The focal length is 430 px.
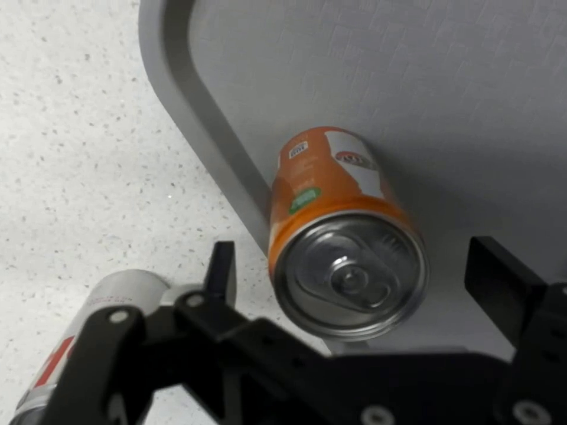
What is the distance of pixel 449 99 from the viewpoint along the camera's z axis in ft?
0.745

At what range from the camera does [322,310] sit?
0.513ft

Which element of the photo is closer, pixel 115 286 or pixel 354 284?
pixel 354 284

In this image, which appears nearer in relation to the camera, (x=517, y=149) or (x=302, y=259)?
(x=302, y=259)

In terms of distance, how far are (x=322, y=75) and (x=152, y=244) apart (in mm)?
142

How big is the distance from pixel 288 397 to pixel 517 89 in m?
0.213

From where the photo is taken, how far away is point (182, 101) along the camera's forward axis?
0.691 ft

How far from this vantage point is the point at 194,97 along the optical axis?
0.217 meters

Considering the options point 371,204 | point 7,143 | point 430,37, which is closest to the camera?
point 371,204

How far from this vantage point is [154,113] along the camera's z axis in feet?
0.755

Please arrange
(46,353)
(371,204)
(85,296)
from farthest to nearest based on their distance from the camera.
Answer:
(46,353), (85,296), (371,204)

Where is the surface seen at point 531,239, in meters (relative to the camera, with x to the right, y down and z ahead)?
(0.148, 0.016, 0.263)

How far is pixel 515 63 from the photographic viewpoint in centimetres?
22.0

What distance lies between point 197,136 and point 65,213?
0.335 ft

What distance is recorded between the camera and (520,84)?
0.224 m

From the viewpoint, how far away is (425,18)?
21.0 centimetres

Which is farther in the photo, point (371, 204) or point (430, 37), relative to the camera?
point (430, 37)

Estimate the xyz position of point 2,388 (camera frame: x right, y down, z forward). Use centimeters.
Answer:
(-20.8, 13.0, 31.4)

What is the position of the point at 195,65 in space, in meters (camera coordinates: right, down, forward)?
(-0.045, -0.075, 0.217)

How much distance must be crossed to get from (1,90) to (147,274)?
13.0cm

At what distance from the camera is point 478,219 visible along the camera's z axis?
0.258 m

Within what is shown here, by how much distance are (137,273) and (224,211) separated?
6.8 cm
